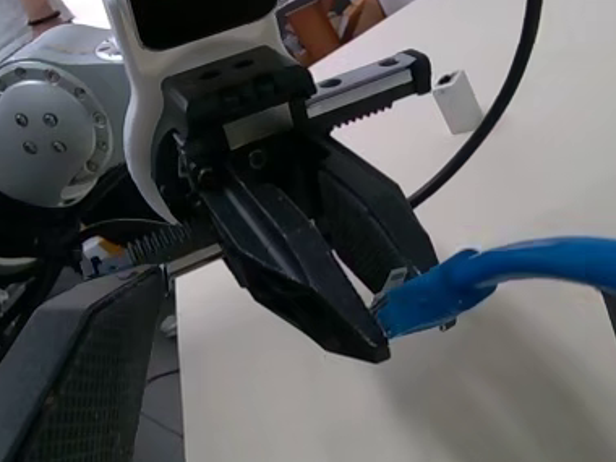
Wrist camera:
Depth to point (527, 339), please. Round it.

25 centimeters

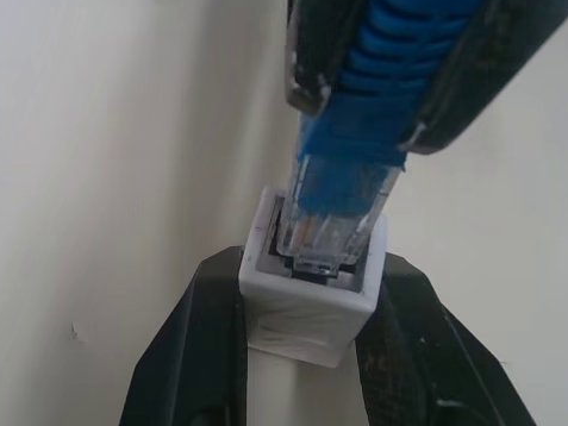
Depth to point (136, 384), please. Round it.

6 centimeters

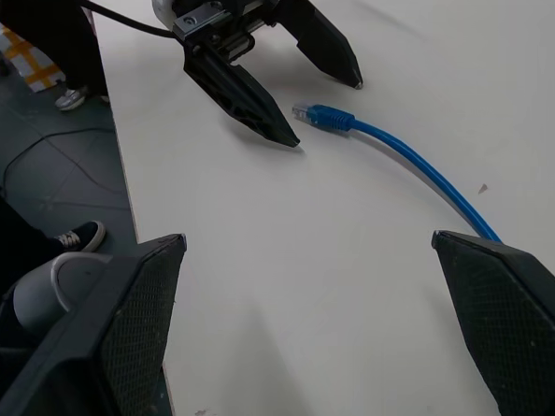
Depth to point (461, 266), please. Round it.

9 centimeters

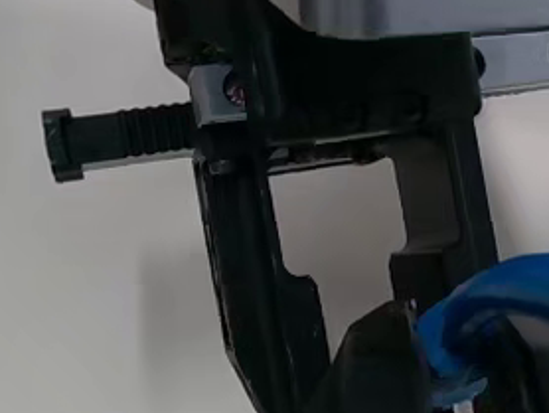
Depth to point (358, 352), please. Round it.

8 centimeters

